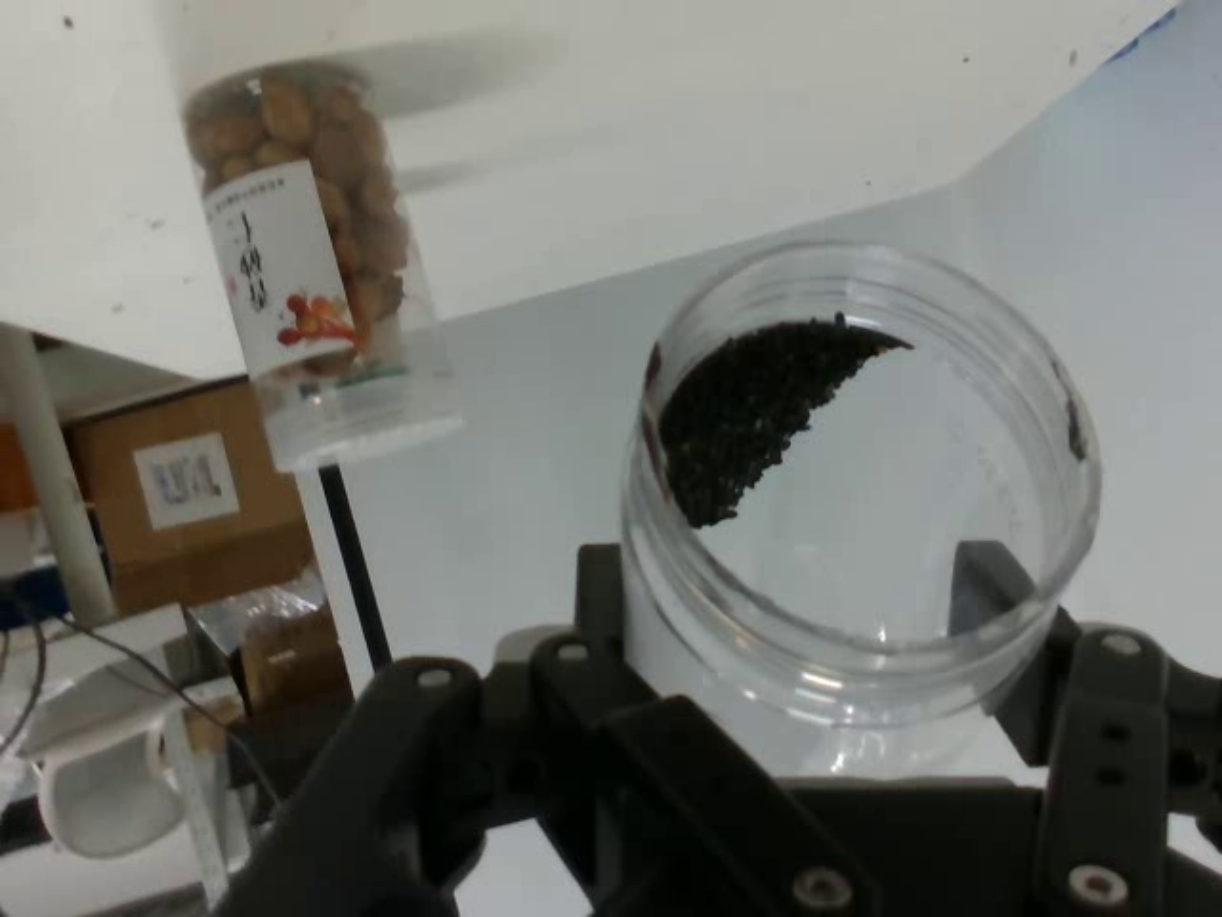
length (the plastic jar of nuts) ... 12 centimetres.
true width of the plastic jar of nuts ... 6 centimetres.
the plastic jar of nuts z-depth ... 36 centimetres.
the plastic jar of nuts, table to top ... 12 centimetres.
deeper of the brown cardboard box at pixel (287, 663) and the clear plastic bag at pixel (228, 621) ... The brown cardboard box.
